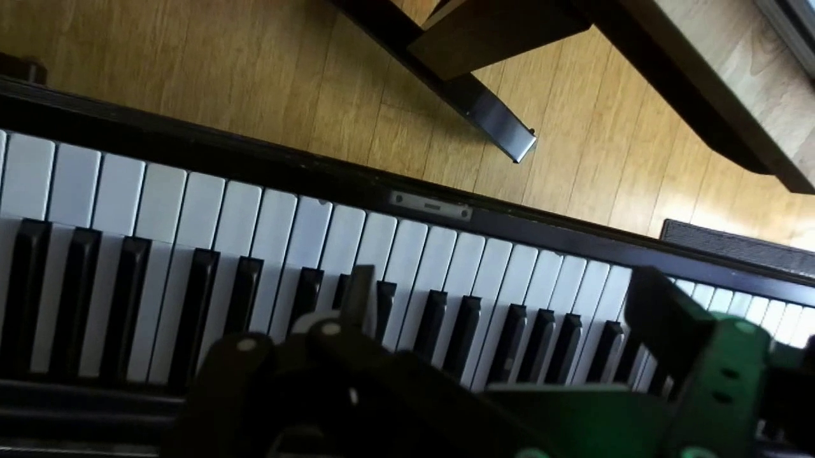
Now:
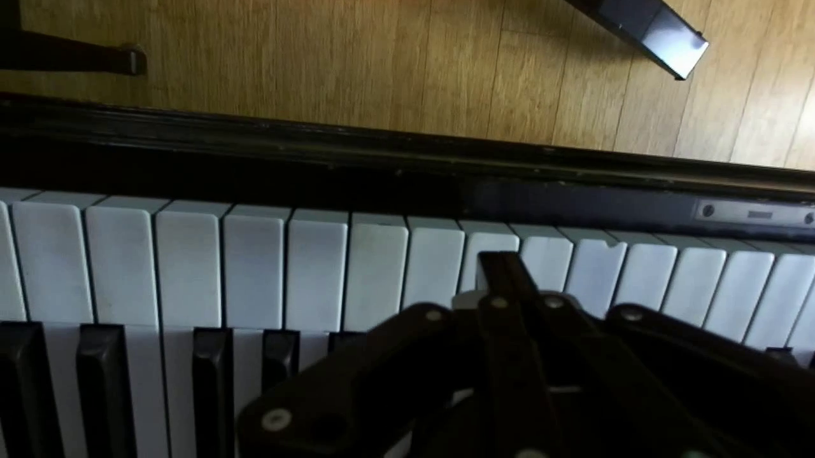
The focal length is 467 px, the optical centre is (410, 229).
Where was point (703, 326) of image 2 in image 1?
[387, 268]
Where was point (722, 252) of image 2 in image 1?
[394, 218]
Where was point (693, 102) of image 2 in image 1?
[532, 184]
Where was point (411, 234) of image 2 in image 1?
[188, 175]
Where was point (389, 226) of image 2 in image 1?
[176, 170]
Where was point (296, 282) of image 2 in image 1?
[103, 196]
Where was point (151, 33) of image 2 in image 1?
[58, 52]
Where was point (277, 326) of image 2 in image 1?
[86, 225]
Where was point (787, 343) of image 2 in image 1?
[443, 288]
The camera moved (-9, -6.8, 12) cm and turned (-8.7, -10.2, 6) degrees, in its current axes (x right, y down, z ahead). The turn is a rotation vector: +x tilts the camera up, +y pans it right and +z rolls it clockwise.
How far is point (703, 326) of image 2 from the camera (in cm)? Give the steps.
Match in image 1: (387, 268)
Lens distortion: small
Without the rotation = (387, 268) rotated by (8.7, 10.2, -6) degrees = (471, 195)
Parallax in x = 471 - 703 = -232 px
Pixels from centre = 471 - 410 = 61 px
Depth = (focal length * move right - pixels from centre * move ahead) / parallax = (467 * (-9) - 61 * 12) / (-232) = (-4203 - 732) / (-232) = -4935 / (-232) = 21.3 cm
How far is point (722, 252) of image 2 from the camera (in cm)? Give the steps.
Match in image 1: (394, 218)
Lens distortion: small
Without the rotation = (394, 218) rotated by (8.7, 10.2, -6) degrees = (473, 143)
Parallax in x = 473 - 722 = -249 px
Pixels from centre = 473 - 410 = 63 px
Depth = (focal length * move right - pixels from centre * move ahead) / parallax = (467 * (-9) - 63 * 12) / (-249) = (-4203 - 756) / (-249) = -4959 / (-249) = 19.9 cm
